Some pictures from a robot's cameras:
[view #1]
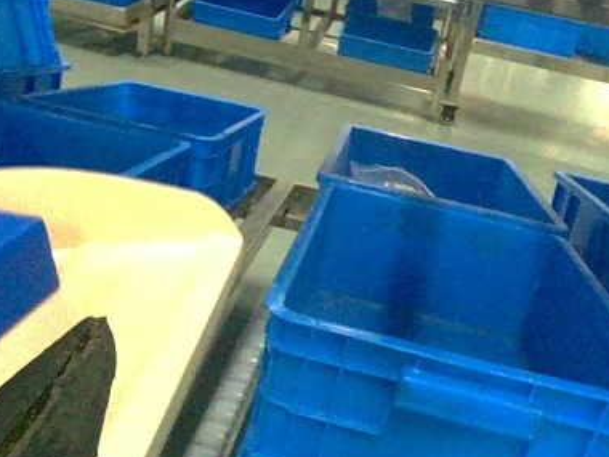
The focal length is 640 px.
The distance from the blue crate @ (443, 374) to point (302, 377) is 105 mm.
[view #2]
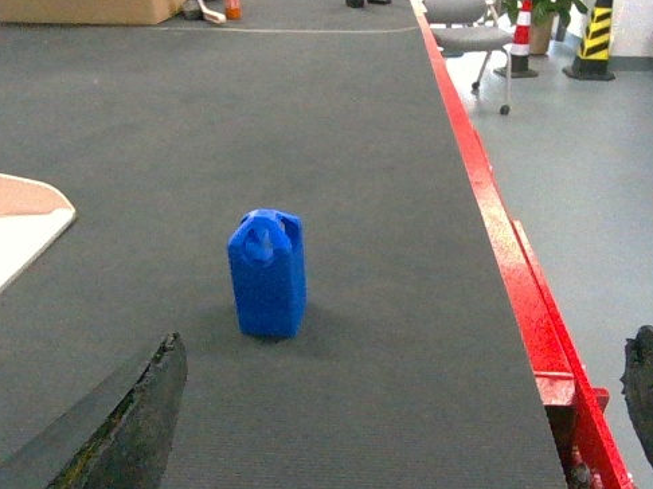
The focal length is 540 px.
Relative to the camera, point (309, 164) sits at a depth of 697 mm.
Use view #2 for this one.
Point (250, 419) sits 346 mm from the camera.
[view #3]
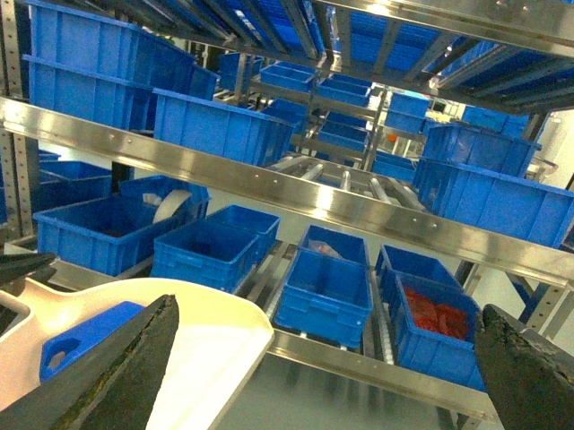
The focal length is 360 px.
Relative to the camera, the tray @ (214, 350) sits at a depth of 346 mm.
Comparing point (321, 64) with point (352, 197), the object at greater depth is point (321, 64).
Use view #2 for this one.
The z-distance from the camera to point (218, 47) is 1249 mm.
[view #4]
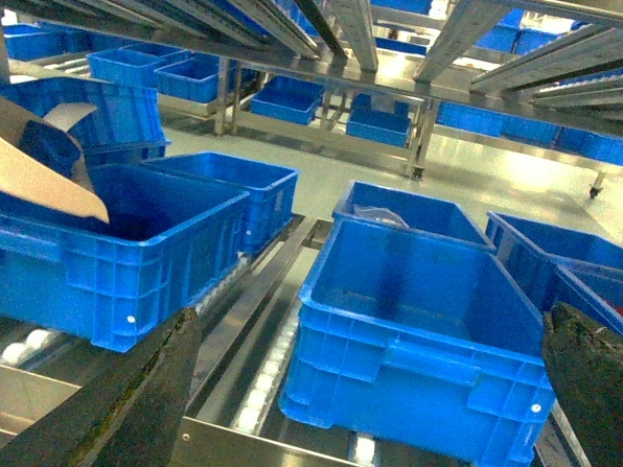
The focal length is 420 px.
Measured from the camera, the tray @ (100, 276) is 553 mm away.
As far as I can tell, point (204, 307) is 756 mm from the camera.
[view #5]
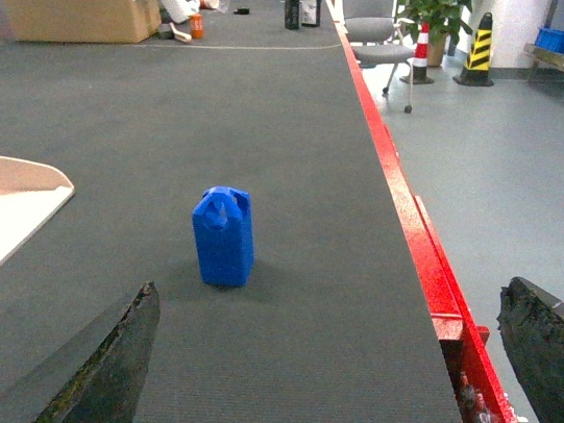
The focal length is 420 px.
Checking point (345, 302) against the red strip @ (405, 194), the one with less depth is point (345, 302).
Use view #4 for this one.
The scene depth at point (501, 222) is 1146 mm.
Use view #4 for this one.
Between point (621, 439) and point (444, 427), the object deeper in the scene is point (444, 427).
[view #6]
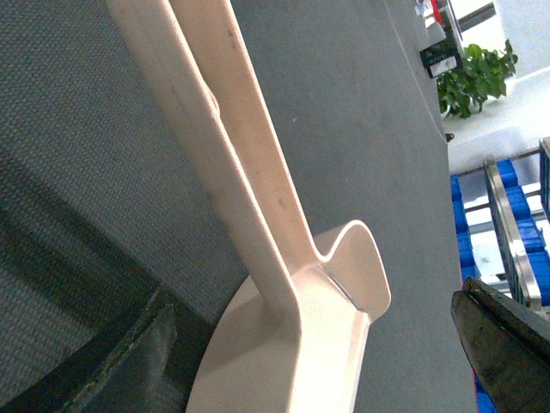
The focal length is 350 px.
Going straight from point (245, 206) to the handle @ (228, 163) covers 14 mm.
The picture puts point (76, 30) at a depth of 161 mm.
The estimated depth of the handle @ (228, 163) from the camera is 103 mm.
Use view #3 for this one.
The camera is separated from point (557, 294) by 1174 mm.
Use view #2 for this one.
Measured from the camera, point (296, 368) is 382 mm away.
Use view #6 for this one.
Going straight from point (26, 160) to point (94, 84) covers 53 mm.
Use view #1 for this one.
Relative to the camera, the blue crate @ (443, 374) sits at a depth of 472 mm.
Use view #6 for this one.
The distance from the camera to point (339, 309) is 285 mm.
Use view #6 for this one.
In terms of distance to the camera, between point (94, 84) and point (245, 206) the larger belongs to point (94, 84).
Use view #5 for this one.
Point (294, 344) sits 346 mm from the camera.
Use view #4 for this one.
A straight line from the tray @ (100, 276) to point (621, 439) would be 581 mm long.
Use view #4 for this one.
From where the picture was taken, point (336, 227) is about 838 mm away.
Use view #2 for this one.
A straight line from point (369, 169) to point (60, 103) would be 582 mm long.
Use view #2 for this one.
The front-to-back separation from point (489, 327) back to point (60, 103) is 518 mm.
